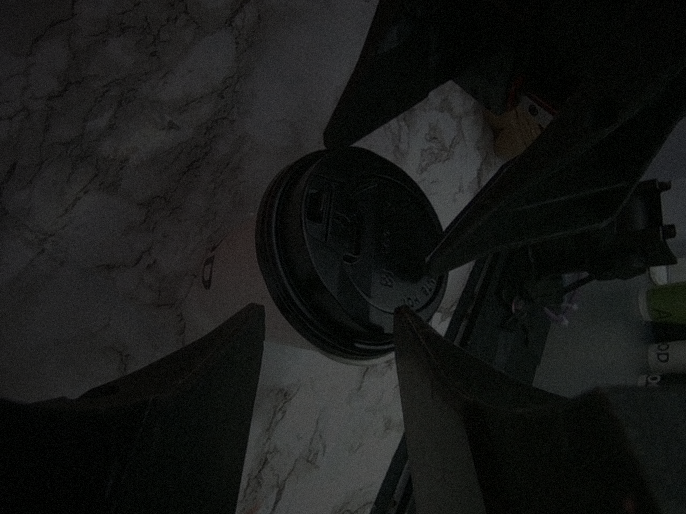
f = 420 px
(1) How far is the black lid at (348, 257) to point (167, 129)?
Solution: I'd say 6.2 inches.
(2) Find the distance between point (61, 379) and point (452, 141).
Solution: 15.5 inches
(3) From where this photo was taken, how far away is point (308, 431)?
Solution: Its depth is about 10.9 inches.
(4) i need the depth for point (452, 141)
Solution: I'd estimate 17.4 inches.
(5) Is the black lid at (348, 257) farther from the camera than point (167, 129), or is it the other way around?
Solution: Point (167, 129), it's more distant.
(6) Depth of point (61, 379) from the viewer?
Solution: Estimated at 7.6 inches.
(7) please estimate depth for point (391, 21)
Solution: Estimated at 7.0 inches.
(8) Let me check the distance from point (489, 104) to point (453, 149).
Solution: My estimate is 9.4 inches.
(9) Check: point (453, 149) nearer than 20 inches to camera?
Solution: Yes.
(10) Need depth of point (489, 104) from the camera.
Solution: About 8.3 inches from the camera.
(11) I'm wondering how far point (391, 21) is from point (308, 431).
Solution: That's roughly 9.5 inches.
